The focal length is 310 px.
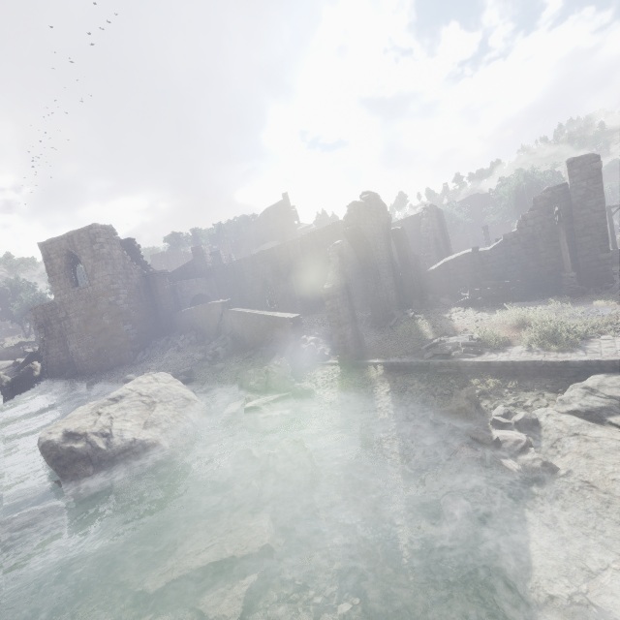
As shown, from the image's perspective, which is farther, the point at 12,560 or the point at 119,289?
the point at 119,289

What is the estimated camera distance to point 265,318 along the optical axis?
60.2 ft

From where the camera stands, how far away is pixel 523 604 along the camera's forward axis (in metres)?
5.07

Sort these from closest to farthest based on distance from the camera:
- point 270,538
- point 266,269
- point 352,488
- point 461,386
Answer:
point 270,538 → point 352,488 → point 461,386 → point 266,269

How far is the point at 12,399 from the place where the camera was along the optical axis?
25969mm

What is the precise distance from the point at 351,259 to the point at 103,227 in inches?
789

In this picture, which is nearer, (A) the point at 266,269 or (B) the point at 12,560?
(B) the point at 12,560

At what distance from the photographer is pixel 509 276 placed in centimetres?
1934

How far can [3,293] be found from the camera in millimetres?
60312

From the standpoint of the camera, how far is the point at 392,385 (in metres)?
11.8

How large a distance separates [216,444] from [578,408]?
12032 mm

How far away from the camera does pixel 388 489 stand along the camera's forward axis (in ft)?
26.6

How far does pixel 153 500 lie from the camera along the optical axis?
10.5 m

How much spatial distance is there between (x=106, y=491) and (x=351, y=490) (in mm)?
7929

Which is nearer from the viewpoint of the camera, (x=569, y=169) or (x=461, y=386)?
(x=461, y=386)

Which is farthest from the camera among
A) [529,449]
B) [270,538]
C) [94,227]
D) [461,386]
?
[94,227]

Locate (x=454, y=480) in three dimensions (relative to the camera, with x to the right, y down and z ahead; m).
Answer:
(3.45, 4.07, 7.39)

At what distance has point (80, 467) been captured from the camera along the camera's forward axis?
9.92 metres

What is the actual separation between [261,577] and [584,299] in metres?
17.6

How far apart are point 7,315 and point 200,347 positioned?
6368cm

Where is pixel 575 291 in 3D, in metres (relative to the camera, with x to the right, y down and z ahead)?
(13.79, -0.98, 16.08)

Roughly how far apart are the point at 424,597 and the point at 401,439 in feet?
12.9

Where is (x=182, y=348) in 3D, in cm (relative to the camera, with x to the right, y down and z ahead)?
(-946, 284, 2303)
